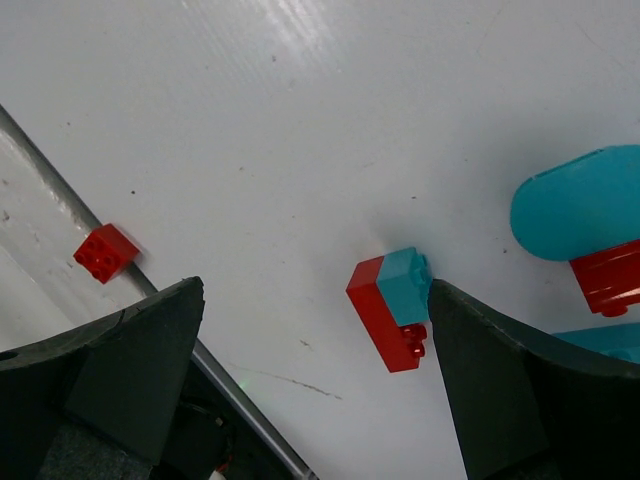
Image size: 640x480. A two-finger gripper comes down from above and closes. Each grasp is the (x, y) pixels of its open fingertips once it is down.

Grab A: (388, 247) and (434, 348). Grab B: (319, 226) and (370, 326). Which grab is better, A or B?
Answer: A

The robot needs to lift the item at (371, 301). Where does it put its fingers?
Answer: [[332, 294], [462, 301]]

